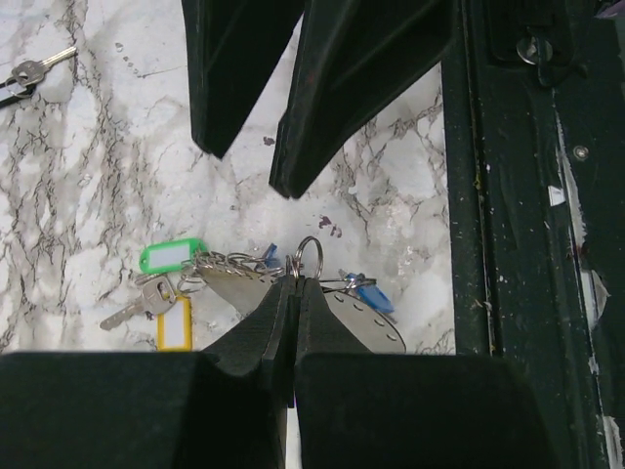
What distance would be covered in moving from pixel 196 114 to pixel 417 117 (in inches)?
8.73

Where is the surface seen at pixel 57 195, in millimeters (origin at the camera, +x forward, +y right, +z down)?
(282, -193, -32)

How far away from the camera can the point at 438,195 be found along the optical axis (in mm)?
288

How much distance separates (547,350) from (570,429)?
0.05 m

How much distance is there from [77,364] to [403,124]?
0.31m

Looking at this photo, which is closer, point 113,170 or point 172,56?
point 113,170

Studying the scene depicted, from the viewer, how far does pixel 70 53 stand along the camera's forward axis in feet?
1.04

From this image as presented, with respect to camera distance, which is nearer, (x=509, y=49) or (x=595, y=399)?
(x=595, y=399)

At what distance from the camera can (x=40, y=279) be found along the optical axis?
264 millimetres

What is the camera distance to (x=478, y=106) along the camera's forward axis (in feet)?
1.04

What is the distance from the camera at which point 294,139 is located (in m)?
0.12

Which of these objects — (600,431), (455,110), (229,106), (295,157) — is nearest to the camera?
(295,157)

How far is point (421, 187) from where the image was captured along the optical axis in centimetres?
29.2

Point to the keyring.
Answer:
[309, 256]

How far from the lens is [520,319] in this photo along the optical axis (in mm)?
266

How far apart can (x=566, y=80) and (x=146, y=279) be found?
37.0cm

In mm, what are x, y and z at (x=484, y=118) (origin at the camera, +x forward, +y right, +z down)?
(314, 139, -99)

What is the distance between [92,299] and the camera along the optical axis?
0.26m
